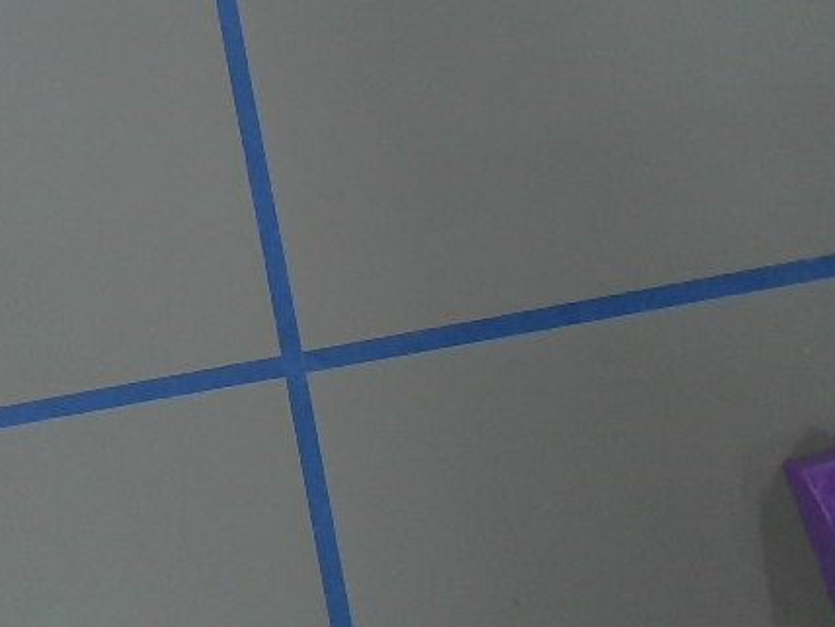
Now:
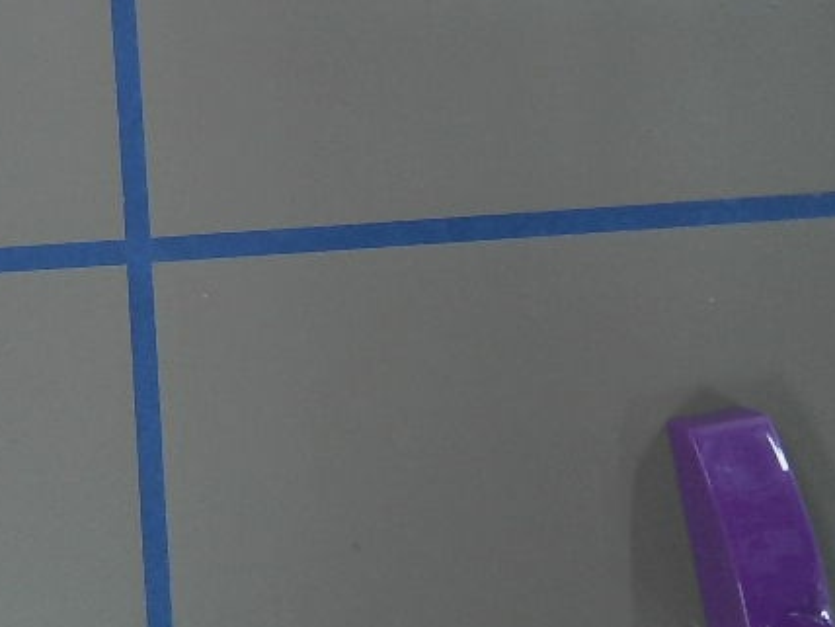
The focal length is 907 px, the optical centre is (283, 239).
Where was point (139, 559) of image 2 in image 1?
out of view
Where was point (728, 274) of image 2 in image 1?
[818, 325]
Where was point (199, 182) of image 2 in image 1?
[339, 300]
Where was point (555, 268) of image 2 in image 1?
[659, 338]
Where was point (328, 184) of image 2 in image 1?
[449, 288]
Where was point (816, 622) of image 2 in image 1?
out of view
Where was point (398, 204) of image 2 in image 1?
[513, 298]
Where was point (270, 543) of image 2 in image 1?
[439, 608]
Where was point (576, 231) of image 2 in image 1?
[674, 303]
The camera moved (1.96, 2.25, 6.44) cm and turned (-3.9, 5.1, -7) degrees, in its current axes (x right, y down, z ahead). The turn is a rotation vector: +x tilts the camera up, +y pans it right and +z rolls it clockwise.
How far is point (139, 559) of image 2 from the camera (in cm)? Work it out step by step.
Match in image 1: out of view, so can't triangulate
Depth by eye ~ 35.7 cm
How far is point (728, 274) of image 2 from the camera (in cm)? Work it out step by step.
Match in image 1: (818, 325)
Lens distortion: small
With the camera's turn undone = (818, 325) rotated by (3.9, -5.1, 7) degrees = (702, 317)
Parallax in y = 317 - 274 = 43 px
Pixels from centre = 317 - 239 = 78 px
Depth = (focal length * move down - pixels from centre * move ahead) / parallax = (907 * 2.25 - 78 * 6.44) / 43 = (2040.75 - 502.32) / 43 = 1538.43 / 43 = 35.8 cm
